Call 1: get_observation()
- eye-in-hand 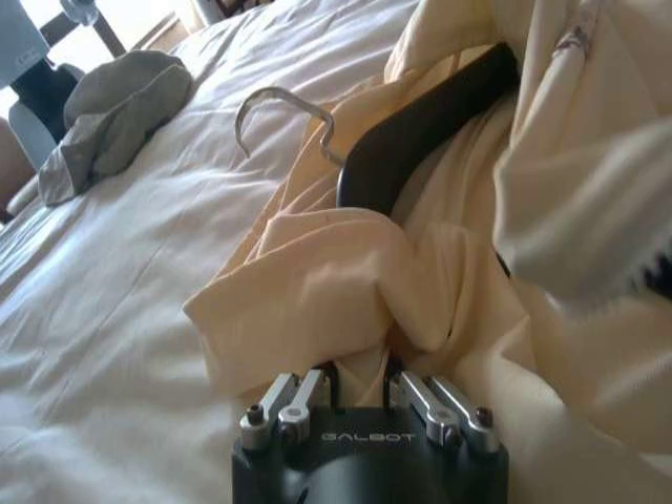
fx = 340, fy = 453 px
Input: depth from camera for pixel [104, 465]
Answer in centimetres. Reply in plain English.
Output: The distance from the camera to pixel [104, 465] is 26.3 cm.
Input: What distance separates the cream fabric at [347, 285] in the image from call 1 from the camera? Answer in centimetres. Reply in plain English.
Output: The z-distance from the camera to the cream fabric at [347, 285] in the image from call 1 is 17.5 cm.
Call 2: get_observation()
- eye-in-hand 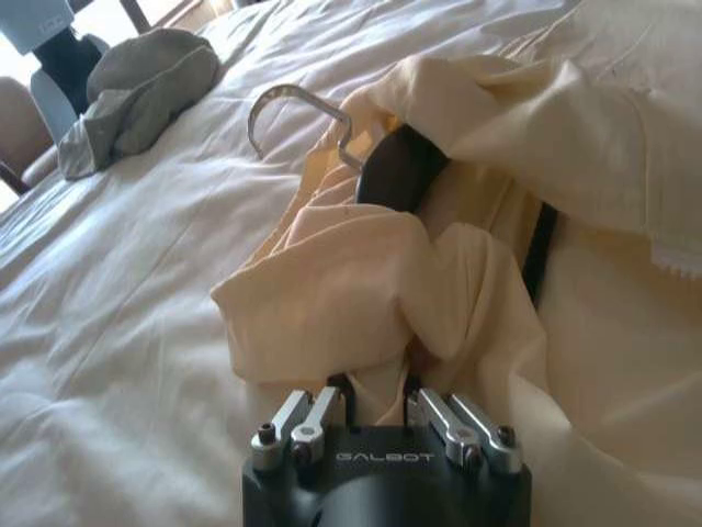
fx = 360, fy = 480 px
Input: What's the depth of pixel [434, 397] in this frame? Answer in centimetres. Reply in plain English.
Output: Relative to the camera, pixel [434, 397] sits at a depth of 15.5 cm.
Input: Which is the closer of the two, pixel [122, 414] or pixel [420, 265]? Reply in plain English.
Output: Weighing pixel [122, 414] against pixel [420, 265] for camera distance, the nearer is pixel [420, 265].
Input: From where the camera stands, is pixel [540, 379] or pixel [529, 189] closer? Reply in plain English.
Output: Comparing pixel [540, 379] with pixel [529, 189], the nearer to the camera is pixel [540, 379].
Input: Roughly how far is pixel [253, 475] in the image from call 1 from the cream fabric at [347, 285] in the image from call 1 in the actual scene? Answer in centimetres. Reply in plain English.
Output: The vector from pixel [253, 475] in the image from call 1 to the cream fabric at [347, 285] in the image from call 1 has a length of 8.4 cm.
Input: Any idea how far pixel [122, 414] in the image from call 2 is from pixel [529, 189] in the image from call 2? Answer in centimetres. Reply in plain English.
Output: From pixel [122, 414] in the image from call 2 to pixel [529, 189] in the image from call 2 it is 33.4 cm.
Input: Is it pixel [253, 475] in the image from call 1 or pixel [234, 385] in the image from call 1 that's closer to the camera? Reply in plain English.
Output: Pixel [253, 475] in the image from call 1 and pixel [234, 385] in the image from call 1 differ in depth, and the closer of them is pixel [253, 475] in the image from call 1.
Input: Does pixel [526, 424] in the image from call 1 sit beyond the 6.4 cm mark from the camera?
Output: Yes
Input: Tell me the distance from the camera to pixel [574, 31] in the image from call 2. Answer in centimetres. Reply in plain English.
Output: Pixel [574, 31] in the image from call 2 has a depth from the camera of 30.5 cm.
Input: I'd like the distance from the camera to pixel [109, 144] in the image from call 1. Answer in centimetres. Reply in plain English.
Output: The estimated depth of pixel [109, 144] in the image from call 1 from the camera is 74.8 cm.
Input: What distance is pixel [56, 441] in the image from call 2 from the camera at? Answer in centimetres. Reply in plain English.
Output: The distance between the camera and pixel [56, 441] in the image from call 2 comes out to 30.8 cm.
